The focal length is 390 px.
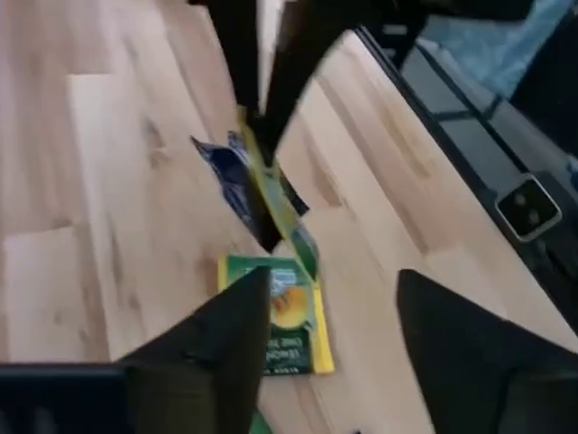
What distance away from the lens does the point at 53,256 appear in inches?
9.05

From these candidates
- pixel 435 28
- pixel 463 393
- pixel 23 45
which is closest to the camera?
pixel 463 393

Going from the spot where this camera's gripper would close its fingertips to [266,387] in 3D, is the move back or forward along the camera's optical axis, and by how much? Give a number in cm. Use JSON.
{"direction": "forward", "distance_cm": 10.7}

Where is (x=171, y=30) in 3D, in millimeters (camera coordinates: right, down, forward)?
(-113, -181, 383)

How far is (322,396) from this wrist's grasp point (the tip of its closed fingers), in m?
0.14

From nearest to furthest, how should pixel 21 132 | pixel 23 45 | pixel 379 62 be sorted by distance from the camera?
pixel 21 132 → pixel 23 45 → pixel 379 62

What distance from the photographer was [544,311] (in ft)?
0.97

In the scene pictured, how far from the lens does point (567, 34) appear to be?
67.59 inches

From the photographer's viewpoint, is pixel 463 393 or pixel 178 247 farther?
pixel 178 247

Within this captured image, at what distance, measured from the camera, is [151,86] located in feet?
1.09

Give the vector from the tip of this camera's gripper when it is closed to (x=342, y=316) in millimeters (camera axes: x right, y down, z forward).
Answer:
(20, 45, 143)

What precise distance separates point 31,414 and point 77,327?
0.20 meters

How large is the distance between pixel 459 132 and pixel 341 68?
178.9cm

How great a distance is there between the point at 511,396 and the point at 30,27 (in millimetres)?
419

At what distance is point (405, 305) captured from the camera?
0.10 metres

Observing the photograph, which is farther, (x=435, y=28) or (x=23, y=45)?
(x=435, y=28)

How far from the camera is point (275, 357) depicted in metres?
0.22

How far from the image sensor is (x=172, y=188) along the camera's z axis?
10.90 inches

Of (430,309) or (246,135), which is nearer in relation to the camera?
(430,309)

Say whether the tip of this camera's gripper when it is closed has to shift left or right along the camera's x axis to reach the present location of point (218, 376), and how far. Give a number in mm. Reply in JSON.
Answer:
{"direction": "left", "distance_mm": 26}

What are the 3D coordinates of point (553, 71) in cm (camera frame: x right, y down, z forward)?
(126.4, -69.5, 179.3)

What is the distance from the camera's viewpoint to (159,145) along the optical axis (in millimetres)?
297

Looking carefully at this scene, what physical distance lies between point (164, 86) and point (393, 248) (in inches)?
9.16

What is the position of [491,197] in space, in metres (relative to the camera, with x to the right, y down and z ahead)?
(0.188, -0.018, 0.351)

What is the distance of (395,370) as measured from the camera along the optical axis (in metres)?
0.24

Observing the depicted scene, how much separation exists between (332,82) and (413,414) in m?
0.31

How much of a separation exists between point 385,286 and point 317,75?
0.24 metres
